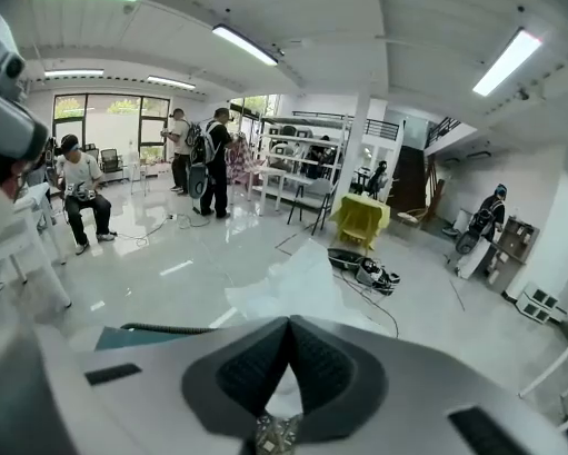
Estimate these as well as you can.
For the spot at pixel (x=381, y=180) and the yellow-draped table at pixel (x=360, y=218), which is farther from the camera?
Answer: The spot at pixel (x=381, y=180) sits farther back.
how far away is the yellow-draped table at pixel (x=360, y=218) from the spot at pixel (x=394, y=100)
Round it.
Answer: Estimated: 265 cm.
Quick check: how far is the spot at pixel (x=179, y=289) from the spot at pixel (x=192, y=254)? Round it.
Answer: About 49 cm.
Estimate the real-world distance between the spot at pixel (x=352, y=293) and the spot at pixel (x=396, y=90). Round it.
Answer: It comes to 369 cm.
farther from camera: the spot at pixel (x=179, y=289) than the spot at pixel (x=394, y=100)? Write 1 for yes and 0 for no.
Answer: 0
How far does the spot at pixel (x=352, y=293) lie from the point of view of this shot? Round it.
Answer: That's 142 cm.
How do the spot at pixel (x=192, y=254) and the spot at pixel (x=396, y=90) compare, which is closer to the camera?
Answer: Looks like the spot at pixel (x=192, y=254).
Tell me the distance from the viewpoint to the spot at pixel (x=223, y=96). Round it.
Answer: The camera is 442 cm from the spot at pixel (x=223, y=96).
